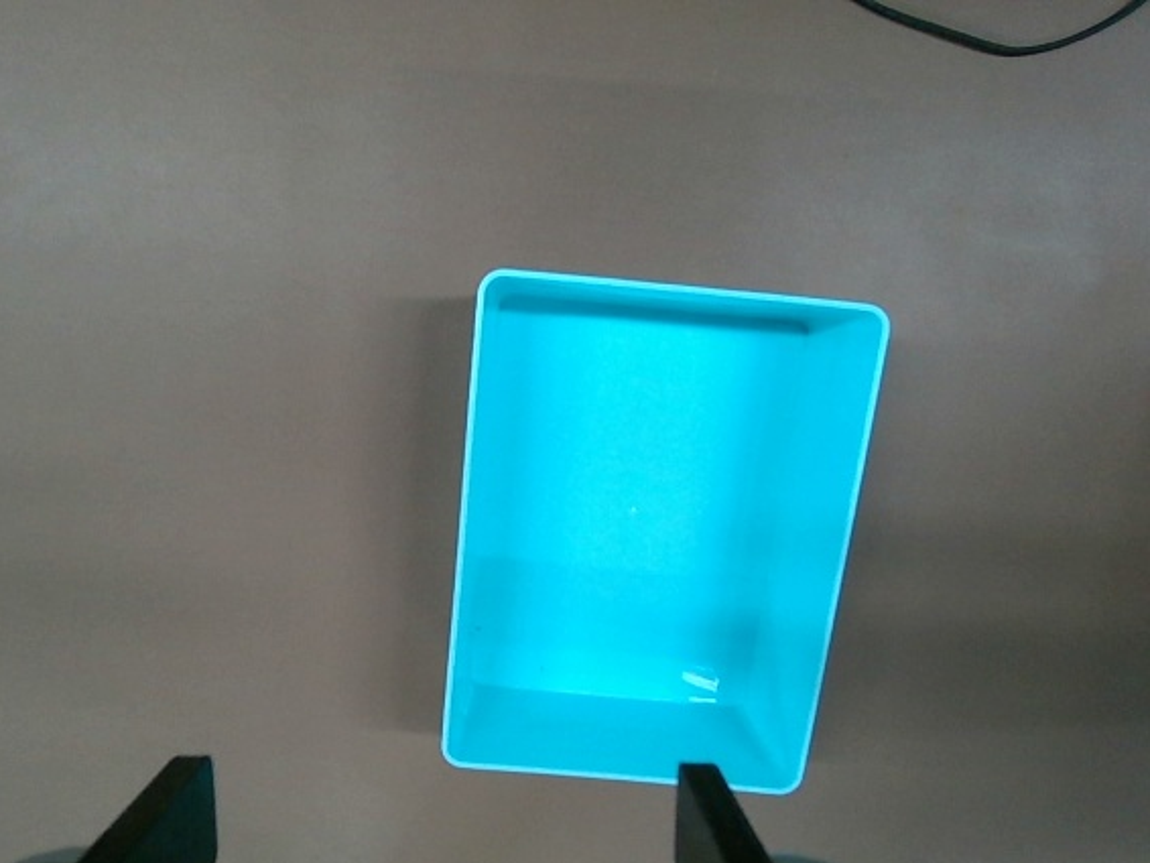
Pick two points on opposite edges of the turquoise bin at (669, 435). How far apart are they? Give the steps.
True span ≈ 24.4 cm
Edge pixels: (461, 516), (846, 548)
Apparent span = √((846 - 461)² + (548 - 516)²) = 386 px
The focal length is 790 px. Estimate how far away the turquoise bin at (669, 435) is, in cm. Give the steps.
Depth = focal length × true span / apparent span = 790 × 24.4 / 386 = 49.9 cm
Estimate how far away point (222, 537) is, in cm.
56.0
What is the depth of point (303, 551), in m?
0.562
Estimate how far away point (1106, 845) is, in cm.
60.2
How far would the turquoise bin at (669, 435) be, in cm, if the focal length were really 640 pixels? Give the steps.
Depth = focal length × true span / apparent span = 640 × 24.4 / 386 = 40.5 cm
